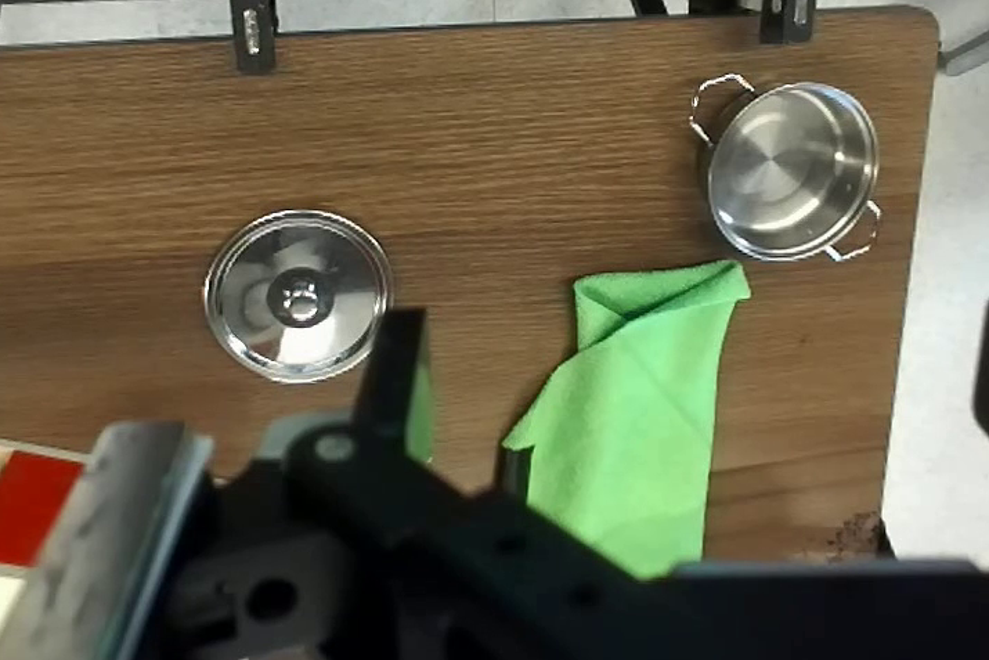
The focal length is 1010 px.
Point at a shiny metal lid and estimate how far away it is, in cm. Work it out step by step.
Location: (299, 271)
Edge pixels: (258, 371), (335, 216)
Size in pixels = sqrt((335 - 258)**2 + (371 - 216)**2) = 173 px
Real size ~ 9.5 cm
Depth = focal length * real size / size in pixels = 1010 * 9.5 / 173 = 55.5 cm
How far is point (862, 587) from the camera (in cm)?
9.6
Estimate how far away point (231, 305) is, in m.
0.524
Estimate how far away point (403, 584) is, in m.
0.098
